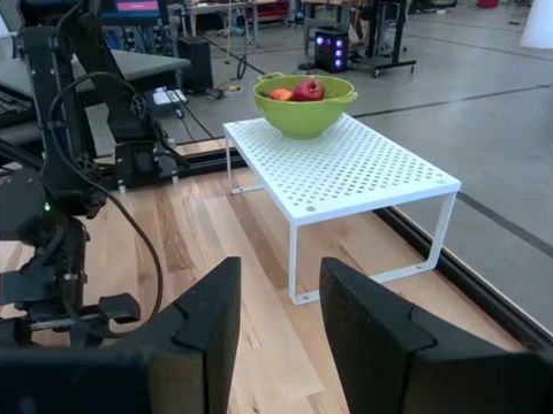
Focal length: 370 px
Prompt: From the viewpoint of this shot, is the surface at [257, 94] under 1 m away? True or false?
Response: True.

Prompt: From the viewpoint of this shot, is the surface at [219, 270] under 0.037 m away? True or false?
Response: False.

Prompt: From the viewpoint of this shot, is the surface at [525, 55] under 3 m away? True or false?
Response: False.

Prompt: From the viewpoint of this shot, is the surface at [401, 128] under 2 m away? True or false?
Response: False.

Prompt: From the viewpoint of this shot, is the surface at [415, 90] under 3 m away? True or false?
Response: False.

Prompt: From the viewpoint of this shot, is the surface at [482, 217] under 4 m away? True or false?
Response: True.

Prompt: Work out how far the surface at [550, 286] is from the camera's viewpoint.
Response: 1.83 m.

